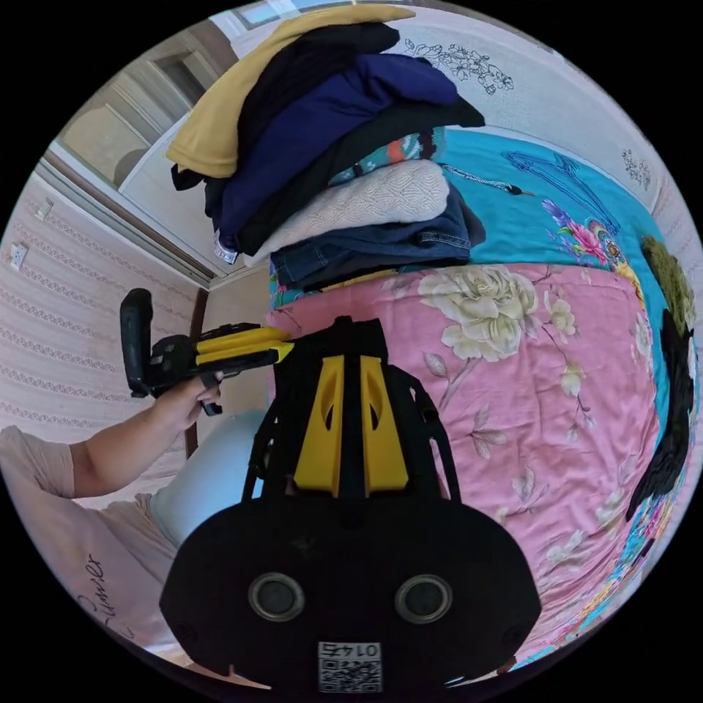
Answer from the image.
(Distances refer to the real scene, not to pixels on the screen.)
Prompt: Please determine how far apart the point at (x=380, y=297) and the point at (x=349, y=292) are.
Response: About 5.5 cm, straight-line.

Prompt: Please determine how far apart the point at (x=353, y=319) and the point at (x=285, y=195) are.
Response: About 20.7 cm, straight-line.

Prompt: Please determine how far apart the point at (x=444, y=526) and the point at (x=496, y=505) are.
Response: About 32.4 cm, straight-line.

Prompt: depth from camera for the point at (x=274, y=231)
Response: Approximately 25.8 cm.

